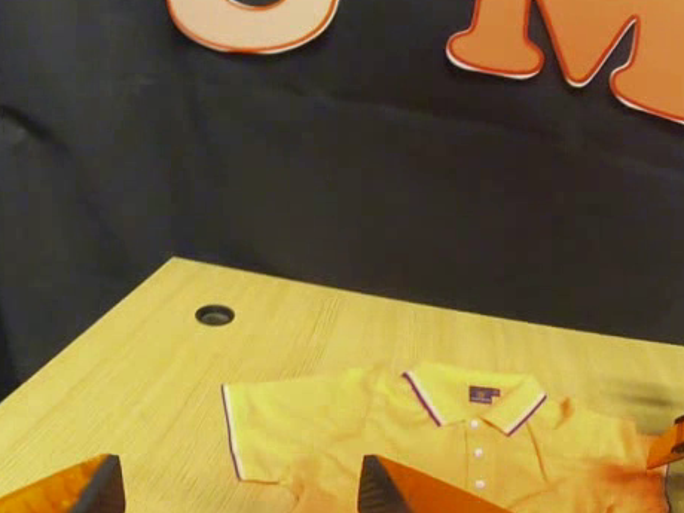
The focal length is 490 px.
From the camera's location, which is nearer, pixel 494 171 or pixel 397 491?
pixel 397 491

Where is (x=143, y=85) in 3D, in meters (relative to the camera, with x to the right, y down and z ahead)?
(-0.226, -0.234, 0.495)

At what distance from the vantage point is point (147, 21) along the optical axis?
46.0cm

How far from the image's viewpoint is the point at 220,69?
47.5 cm

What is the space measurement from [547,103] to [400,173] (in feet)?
0.595

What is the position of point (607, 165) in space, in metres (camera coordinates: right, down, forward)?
(0.293, -0.108, 0.451)

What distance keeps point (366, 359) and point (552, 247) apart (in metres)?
0.251

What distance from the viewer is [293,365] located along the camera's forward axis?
0.482m

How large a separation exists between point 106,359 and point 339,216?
0.310 meters

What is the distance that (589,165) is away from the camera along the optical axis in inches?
17.86

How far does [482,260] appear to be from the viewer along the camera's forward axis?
0.523 metres

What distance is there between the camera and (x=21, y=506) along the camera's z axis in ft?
0.275

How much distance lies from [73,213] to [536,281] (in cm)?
60.3

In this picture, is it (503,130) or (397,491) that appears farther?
(503,130)

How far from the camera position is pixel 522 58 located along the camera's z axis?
0.415 m

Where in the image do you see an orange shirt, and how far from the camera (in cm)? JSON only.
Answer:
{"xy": [451, 445], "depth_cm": 39.7}

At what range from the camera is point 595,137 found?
0.440 m

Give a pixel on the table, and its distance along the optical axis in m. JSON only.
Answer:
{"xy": [122, 402], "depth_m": 0.392}

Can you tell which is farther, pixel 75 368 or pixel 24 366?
pixel 24 366
